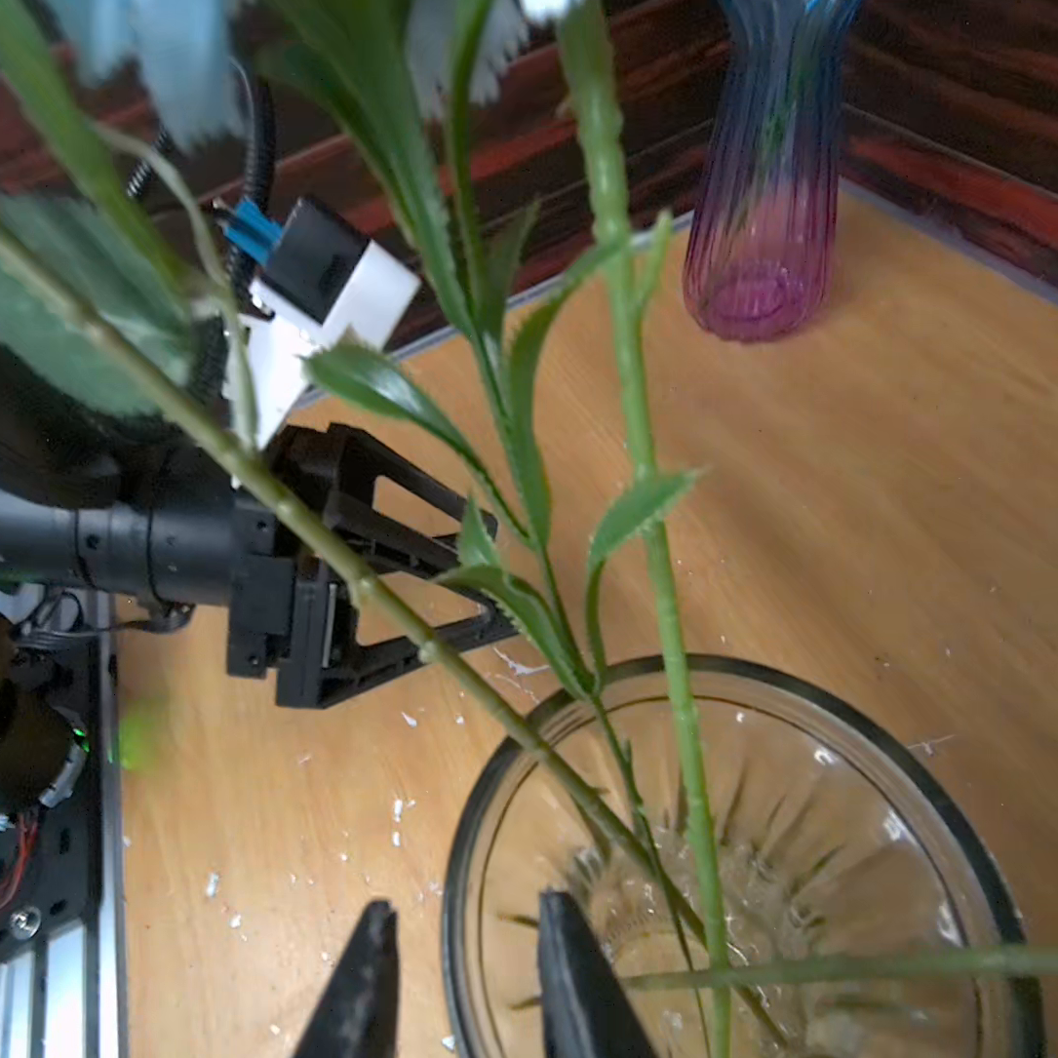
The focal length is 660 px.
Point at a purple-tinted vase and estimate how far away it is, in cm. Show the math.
Position in the image: (762, 243)
Edges: (709, 149), (837, 162)
Span in the image = sqrt((837 - 709)^2 + (162 - 149)^2) = 129 px
True span ≈ 8.2 cm
Distance from the camera = focal length * true span / span in the image = 660 * 8.2 / 129 = 42.0 cm
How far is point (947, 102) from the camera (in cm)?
50.7
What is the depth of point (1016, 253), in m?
0.50
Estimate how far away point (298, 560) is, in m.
0.22
